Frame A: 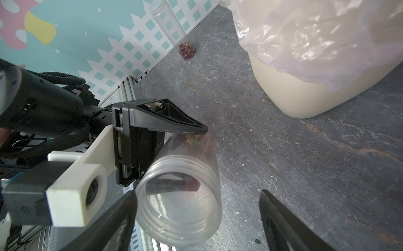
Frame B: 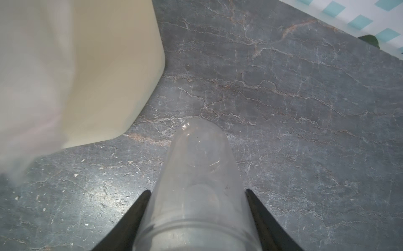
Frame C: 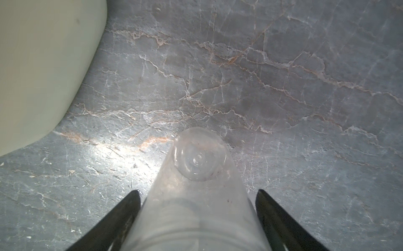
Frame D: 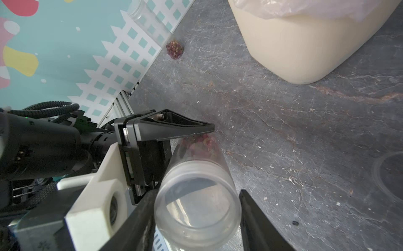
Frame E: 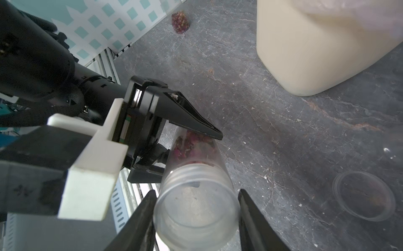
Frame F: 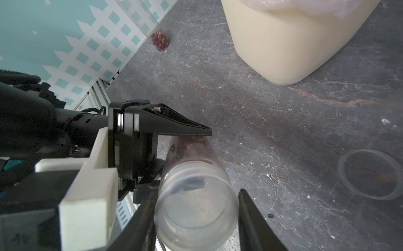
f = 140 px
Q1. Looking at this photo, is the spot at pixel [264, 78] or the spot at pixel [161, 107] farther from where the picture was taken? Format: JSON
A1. {"value": "spot at pixel [264, 78]"}

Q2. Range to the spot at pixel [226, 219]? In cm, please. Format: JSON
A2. {"value_cm": 8.6}

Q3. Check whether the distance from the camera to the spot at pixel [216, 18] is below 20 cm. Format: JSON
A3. {"value": false}

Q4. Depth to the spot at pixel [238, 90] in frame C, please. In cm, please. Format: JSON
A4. {"value_cm": 14.0}

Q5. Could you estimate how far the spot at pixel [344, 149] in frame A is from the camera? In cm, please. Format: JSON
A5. {"value_cm": 24.4}

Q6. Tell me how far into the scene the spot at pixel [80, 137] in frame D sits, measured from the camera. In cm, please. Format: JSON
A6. {"value_cm": 17.3}

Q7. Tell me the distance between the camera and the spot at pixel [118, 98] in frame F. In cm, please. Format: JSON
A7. {"value_cm": 50.5}

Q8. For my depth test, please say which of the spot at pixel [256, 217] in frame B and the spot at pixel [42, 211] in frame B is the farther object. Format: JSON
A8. {"value": "spot at pixel [42, 211] in frame B"}

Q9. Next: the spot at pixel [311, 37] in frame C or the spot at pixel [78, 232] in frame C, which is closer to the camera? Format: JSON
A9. {"value": "spot at pixel [311, 37] in frame C"}

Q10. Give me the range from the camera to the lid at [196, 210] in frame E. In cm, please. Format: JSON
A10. {"value_cm": 8.5}

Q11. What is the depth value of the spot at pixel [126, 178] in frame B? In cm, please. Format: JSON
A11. {"value_cm": 23.5}

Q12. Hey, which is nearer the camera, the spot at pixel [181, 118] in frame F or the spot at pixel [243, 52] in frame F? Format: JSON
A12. {"value": "spot at pixel [181, 118] in frame F"}

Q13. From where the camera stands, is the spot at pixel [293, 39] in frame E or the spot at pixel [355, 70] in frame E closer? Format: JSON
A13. {"value": "spot at pixel [293, 39] in frame E"}

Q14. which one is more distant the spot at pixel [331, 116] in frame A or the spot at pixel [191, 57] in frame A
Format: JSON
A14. {"value": "spot at pixel [191, 57] in frame A"}

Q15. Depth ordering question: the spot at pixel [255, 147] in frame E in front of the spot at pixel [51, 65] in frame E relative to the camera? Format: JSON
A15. {"value": false}

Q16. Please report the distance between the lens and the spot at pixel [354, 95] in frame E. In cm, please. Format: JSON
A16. {"value_cm": 26.8}

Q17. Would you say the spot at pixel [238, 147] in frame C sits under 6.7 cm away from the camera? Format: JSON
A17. {"value": false}

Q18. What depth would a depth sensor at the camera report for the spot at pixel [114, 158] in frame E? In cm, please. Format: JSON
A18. {"value_cm": 7.7}

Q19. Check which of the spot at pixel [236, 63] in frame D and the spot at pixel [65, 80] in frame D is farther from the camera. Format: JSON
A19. {"value": "spot at pixel [65, 80] in frame D"}

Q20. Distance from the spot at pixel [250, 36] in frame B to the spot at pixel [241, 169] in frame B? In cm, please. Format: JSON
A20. {"value_cm": 23.1}

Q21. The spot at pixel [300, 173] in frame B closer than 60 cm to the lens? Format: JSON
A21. {"value": true}

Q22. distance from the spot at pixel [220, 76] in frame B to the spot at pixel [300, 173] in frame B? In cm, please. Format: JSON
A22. {"value_cm": 21.7}

